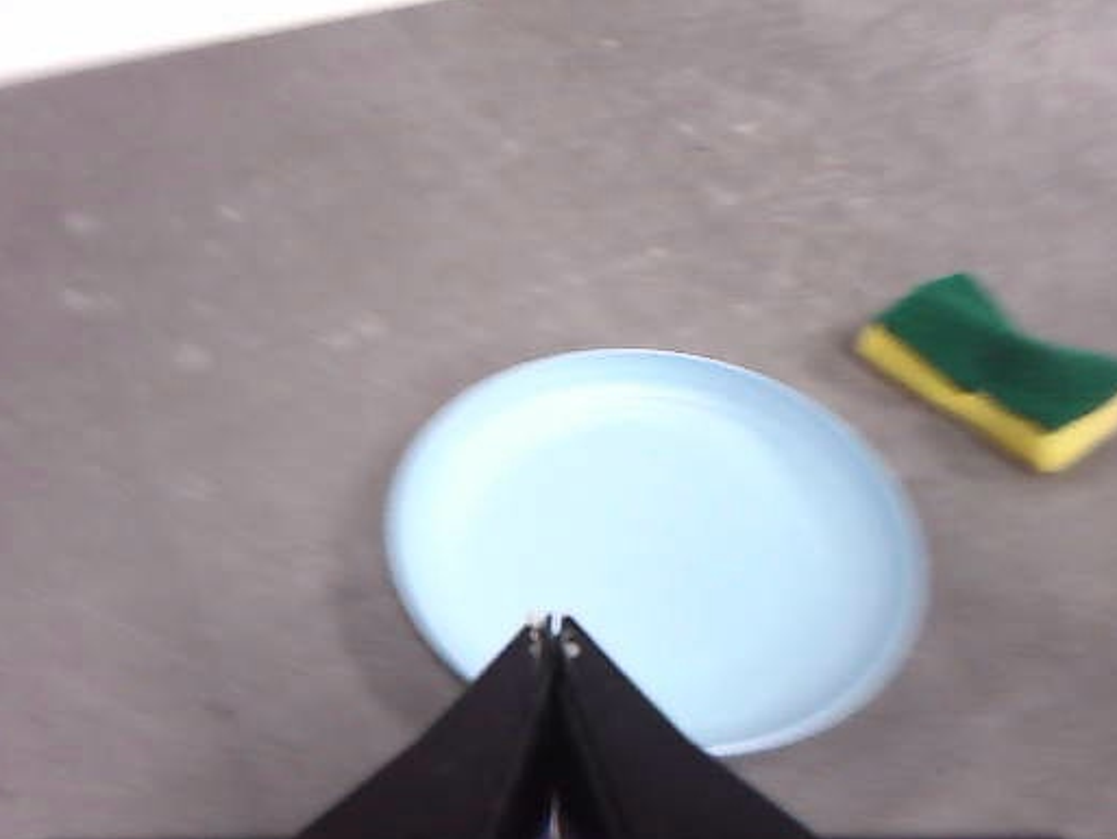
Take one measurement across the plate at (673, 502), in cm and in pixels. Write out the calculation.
Real size ≈ 21.0 cm
Edge pixels: (401, 461), (920, 617)
Size in pixels = sqrt((920 - 401)^2 + (617 - 461)^2) = 542 px
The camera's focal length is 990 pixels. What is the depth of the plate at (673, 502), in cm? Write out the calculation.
Depth = focal length * real size / size in pixels = 990 * 21.0 / 542 = 38.4 cm
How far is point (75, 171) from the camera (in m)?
0.59
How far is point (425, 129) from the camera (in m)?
0.65
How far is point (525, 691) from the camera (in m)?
0.11
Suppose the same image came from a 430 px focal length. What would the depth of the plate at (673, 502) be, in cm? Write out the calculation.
Depth = focal length * real size / size in pixels = 430 * 21.0 / 542 = 16.7 cm
